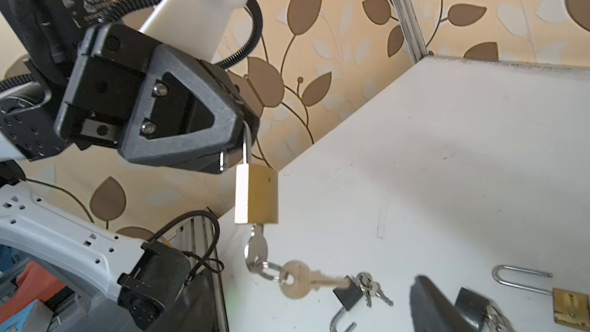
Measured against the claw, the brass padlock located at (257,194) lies left.
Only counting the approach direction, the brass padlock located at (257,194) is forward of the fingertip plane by 4 centimeters.
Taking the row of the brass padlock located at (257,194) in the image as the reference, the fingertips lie below it.
